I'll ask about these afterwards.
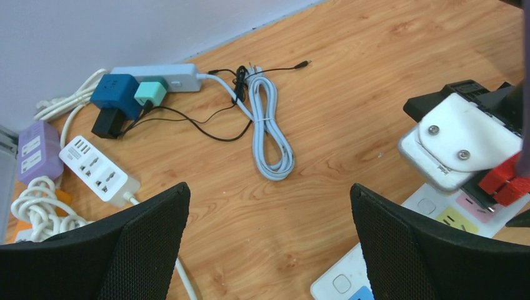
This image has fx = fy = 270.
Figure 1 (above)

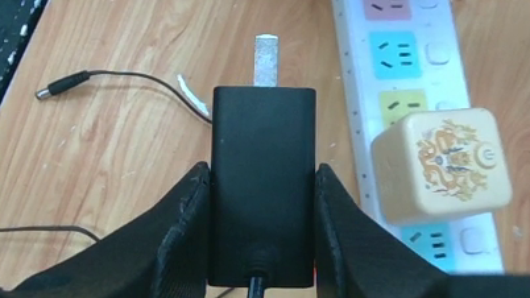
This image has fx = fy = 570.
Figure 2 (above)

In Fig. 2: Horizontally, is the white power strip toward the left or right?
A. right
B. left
A
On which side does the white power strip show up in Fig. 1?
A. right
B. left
B
